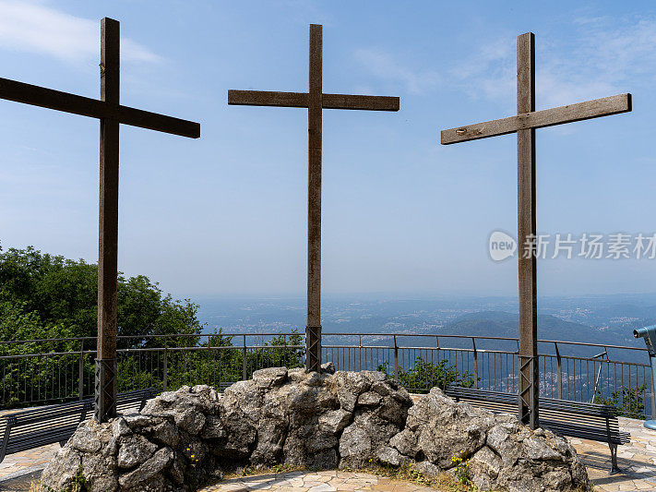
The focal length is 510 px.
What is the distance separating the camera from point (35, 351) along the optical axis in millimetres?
15282

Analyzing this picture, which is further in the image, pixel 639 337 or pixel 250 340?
pixel 250 340

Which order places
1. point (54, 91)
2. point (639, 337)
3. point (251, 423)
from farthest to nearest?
point (639, 337)
point (251, 423)
point (54, 91)

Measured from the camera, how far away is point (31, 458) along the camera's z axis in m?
7.36

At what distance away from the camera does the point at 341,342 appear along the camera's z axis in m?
11.8

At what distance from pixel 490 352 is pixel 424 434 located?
4.29 m

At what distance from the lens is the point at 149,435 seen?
5.99 m

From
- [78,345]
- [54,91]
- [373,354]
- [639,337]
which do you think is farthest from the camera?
[78,345]

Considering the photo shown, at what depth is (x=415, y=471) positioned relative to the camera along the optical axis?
6.63m

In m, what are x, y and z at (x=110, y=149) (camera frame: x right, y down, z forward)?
(-2.73, -1.21, 6.43)

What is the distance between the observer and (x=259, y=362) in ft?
50.3

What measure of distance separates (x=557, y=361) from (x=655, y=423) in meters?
1.86

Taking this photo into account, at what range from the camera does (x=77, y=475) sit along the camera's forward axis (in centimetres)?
562

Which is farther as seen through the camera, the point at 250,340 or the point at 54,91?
the point at 250,340

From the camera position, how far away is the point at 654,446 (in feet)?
26.6

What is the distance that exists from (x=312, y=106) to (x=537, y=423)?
5.37 meters

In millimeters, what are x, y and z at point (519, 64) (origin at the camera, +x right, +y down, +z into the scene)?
(2546, -2410, 6837)

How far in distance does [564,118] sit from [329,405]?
4.95 meters

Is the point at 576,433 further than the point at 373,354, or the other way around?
the point at 373,354

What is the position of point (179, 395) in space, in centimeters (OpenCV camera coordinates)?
(-201, 202, 694)

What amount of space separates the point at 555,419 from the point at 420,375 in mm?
4607

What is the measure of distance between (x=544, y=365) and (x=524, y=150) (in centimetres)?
350

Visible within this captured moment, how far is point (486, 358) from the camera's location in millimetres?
11710
